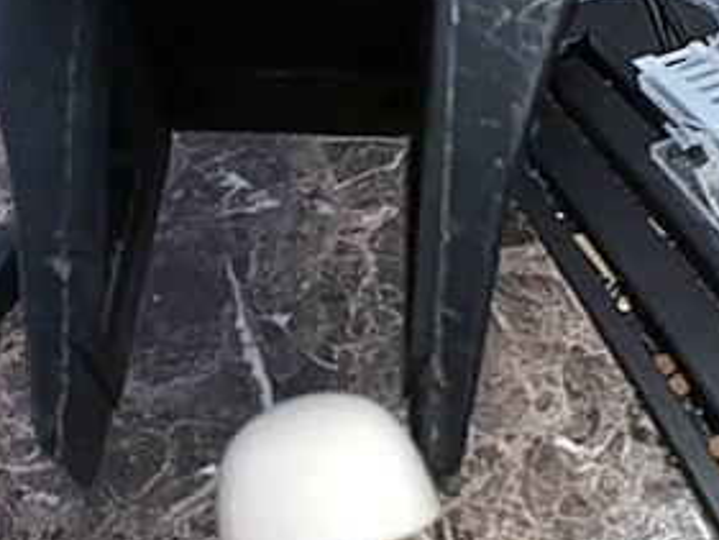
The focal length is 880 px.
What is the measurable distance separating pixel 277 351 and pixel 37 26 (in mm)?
217

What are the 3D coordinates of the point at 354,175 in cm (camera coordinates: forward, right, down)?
(38.9, -0.2, -4.2)

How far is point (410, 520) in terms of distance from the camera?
0.08 meters

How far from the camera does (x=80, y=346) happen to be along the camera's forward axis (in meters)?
0.10

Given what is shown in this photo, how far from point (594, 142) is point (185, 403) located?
202 mm

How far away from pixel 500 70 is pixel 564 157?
265mm

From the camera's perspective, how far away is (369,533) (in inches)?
3.06

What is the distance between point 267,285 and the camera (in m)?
0.34

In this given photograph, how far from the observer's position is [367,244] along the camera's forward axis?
34.8 centimetres

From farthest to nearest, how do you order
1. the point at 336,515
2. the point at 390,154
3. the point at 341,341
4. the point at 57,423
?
1. the point at 390,154
2. the point at 341,341
3. the point at 57,423
4. the point at 336,515

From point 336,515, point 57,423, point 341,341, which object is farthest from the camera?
point 341,341

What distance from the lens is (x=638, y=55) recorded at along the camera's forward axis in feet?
1.34

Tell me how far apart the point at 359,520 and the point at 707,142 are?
0.29 meters

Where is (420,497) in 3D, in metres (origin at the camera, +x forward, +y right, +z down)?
(0.084, 0.006, 0.022)

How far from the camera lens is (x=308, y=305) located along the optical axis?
32.9 cm

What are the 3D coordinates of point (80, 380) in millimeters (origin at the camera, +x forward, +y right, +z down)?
(104, -34, 14)

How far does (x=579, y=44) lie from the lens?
421 mm

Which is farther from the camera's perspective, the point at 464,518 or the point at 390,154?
the point at 390,154

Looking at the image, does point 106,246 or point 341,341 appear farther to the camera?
point 341,341

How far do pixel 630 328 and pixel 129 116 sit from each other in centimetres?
19.9

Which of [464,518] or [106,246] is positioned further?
[464,518]

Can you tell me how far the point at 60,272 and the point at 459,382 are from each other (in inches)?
1.94

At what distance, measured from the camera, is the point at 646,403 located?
0.853 ft
